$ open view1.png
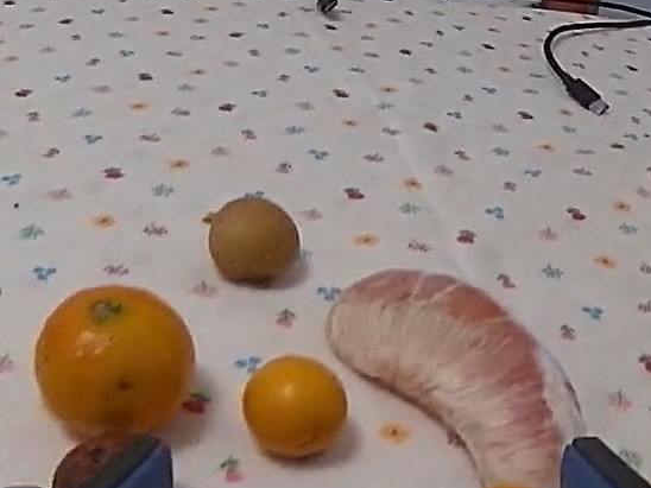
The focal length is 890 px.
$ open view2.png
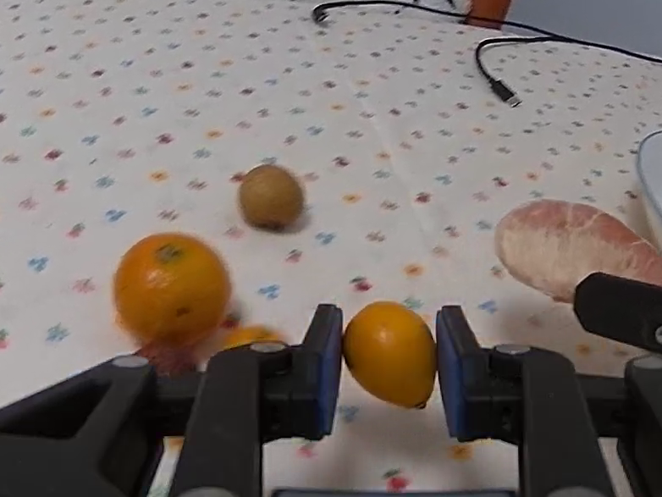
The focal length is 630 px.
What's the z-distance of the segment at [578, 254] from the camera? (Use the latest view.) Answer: The camera's distance to the segment at [578, 254] comes out to 7.4 inches.
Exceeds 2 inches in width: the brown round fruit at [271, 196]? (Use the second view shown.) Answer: no
